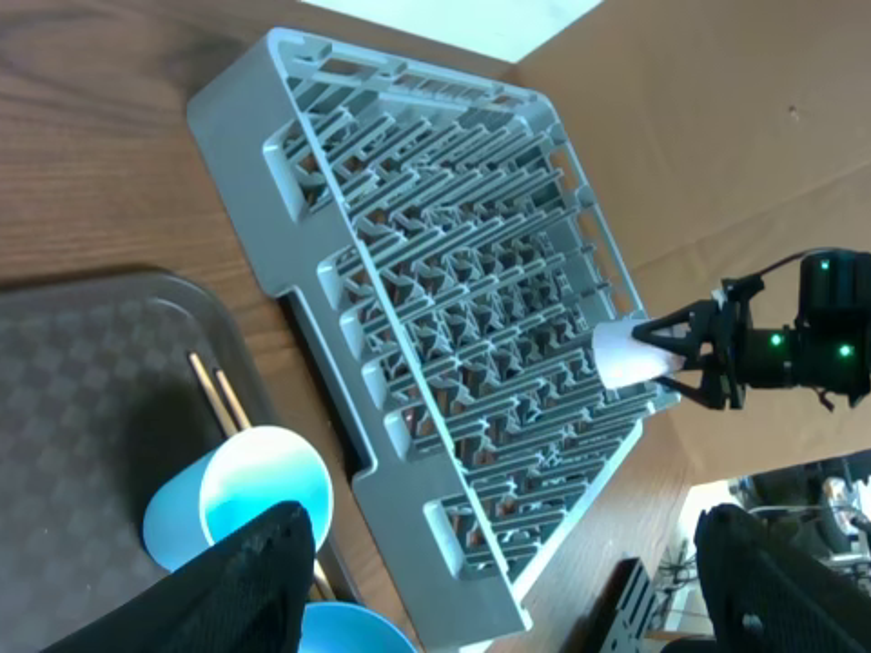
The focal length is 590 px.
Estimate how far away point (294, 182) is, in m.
0.424
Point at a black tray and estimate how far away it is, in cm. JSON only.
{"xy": [68, 414], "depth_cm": 31.6}
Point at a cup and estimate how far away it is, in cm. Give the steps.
Pixel: (262, 470)
Edges: (148, 508), (329, 481)
Size in the image = √((329 − 148)² + (508 − 481)²) = 183 px
Actual size ≈ 9.7 cm
Depth = focal length × actual size ÷ size in the image = 590 × 9.7 ÷ 183 = 31.3 cm
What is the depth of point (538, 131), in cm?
80.9
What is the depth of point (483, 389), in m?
0.604
